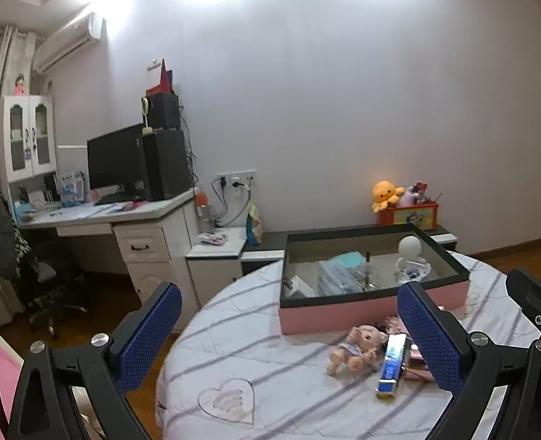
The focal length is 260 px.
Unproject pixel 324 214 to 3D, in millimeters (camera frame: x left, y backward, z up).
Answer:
(-324, -1538, 30)

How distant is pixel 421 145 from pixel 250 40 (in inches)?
47.70

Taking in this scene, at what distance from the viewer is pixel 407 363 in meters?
0.215

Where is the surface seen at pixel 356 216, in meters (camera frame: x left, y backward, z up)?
(-0.519, -1.518, 0.021)

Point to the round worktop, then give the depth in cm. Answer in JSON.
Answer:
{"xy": [293, 430], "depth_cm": 18.3}

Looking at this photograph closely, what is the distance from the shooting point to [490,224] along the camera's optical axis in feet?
4.644

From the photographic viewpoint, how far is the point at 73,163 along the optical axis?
1.649 meters

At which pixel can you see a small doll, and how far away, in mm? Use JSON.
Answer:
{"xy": [357, 349], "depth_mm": 247}

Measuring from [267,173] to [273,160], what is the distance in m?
0.084

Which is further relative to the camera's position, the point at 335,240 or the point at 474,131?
the point at 474,131

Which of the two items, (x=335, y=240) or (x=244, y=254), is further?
(x=244, y=254)

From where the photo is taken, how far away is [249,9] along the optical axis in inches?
47.53

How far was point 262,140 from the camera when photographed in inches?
56.96

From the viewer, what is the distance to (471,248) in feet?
4.892

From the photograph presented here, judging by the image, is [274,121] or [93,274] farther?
[93,274]

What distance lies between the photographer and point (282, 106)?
4.520 feet

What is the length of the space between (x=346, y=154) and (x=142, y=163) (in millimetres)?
1124

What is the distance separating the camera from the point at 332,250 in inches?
20.42

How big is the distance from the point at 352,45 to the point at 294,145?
28.19 inches
